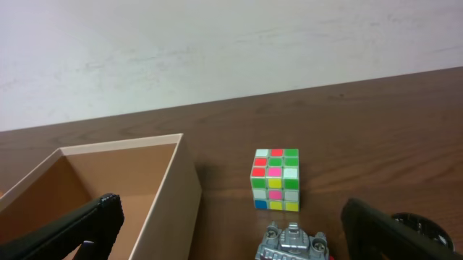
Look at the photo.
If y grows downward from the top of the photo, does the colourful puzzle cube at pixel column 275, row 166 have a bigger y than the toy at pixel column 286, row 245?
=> No.
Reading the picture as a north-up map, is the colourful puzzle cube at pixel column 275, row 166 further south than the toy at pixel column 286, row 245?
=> No.
